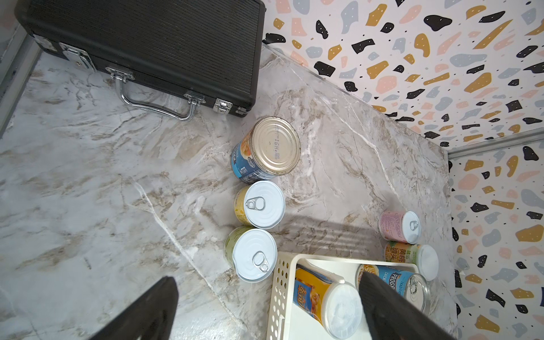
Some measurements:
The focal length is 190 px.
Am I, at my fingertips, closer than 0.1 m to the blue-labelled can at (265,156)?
no
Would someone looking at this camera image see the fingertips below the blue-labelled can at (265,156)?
yes
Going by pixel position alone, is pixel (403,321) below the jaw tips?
yes
